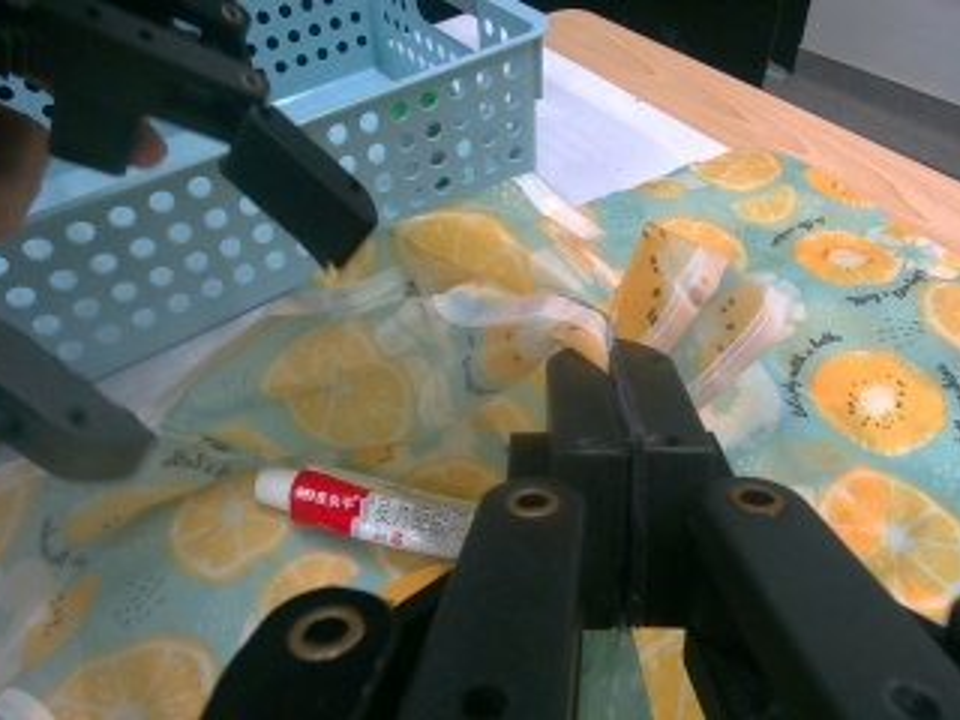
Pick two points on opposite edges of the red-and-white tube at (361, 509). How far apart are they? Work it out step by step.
Real size ~ 2.0 cm
Opposite edges: (354, 539), (369, 478)
Size in the image = sqrt((369 - 354)**2 + (539 - 478)**2) = 63 px
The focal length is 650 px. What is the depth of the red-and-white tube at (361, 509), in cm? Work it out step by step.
Depth = focal length * real size / size in the image = 650 * 2.0 / 63 = 20.6 cm
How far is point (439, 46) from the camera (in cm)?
39.8
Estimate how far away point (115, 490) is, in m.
0.241
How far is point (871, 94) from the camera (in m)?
1.620
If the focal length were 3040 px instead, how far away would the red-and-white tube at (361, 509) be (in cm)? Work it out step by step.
Depth = focal length * real size / size in the image = 3040 * 2.0 / 63 = 96.5 cm
